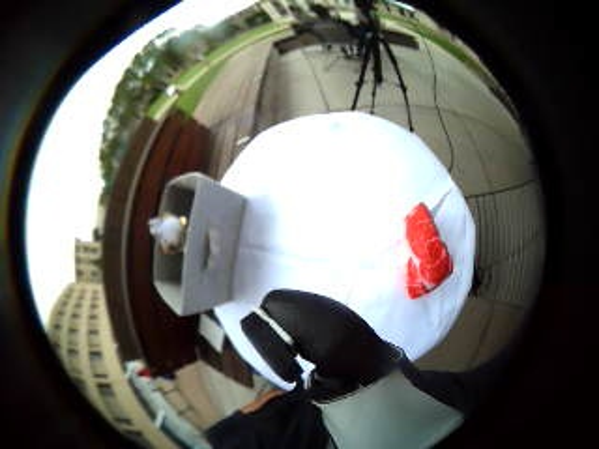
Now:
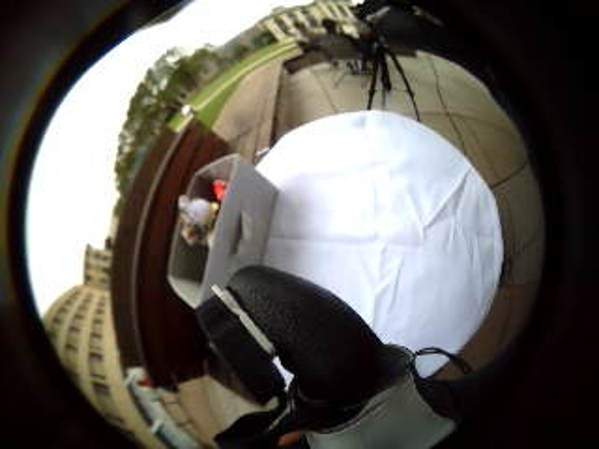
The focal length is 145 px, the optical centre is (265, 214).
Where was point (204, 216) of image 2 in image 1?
[177, 231]
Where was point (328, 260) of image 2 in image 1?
[291, 274]
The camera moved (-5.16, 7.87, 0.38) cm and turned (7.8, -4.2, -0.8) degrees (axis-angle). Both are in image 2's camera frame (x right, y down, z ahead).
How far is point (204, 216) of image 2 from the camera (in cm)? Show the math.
In image 1: (177, 231)
Lens distortion: too large to triangulate
Depth by eye ≈ 31.9 cm
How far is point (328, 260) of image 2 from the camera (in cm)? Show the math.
In image 1: (291, 274)
Lens distortion: small
Corrected for the turn = (291, 274) rotated by (-7.8, 4.2, 0.8) degrees = (303, 300)
Parallax in y = 300 − 260 = 40 px
Pixels from centre = 300 − 214 = 86 px
Depth = (focal length × move down − pixels from centre × move ahead) / parallax = (145 × 7.87 − 86 × 0.38) / 40 = (1141.15 − 32.68) / 40 = 1108.47 / 40 = 27.7 cm
